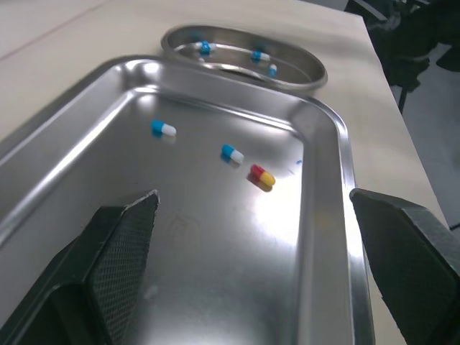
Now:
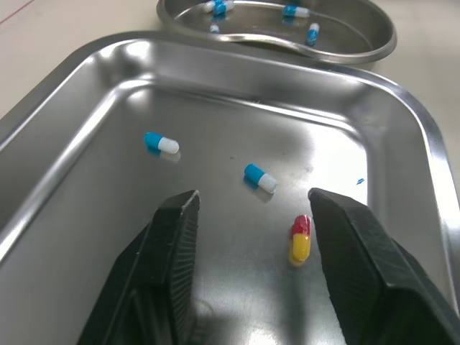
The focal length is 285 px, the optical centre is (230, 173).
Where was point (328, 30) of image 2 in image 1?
[283, 70]
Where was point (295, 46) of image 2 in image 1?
[258, 75]
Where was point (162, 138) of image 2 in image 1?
[164, 124]
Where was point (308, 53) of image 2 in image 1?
[267, 80]
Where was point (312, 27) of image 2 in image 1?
[271, 67]
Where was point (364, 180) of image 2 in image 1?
[301, 161]
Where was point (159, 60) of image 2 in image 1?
[164, 77]
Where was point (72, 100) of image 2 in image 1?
[101, 94]
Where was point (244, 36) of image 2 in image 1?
[222, 65]
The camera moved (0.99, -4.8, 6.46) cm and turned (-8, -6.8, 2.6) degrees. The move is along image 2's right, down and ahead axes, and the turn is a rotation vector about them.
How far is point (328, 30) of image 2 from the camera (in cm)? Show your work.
Same point in image 1: (283, 70)
Lens distortion: small
Corrected for the turn = (283, 70) rotated by (8, 6.8, -2.6) degrees = (318, 15)
Disparity in y = 15 - 30 = -15 px
Pixels from centre = 15 - 173 = -158 px
Depth = (focal length * move down - pixels from centre * move ahead) / disparity = (285 * (-4.8) - (-158) * 6.46) / (-15) = (-1368 - (-1020.68)) / (-15) = -347.32 / (-15) = 23.2 cm
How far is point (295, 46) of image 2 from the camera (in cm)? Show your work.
Same point in image 1: (258, 75)
Lens distortion: small
Corrected for the turn = (258, 75) rotated by (8, 6.8, -2.6) degrees = (290, 23)
Disparity in y = 23 - 46 = -23 px
Pixels from centre = 23 - 173 = -150 px
Depth = (focal length * move down - pixels from centre * move ahead) / disparity = (285 * (-4.8) - (-150) * 6.46) / (-23) = (-1368 - (-969)) / (-23) = -399 / (-23) = 17.3 cm
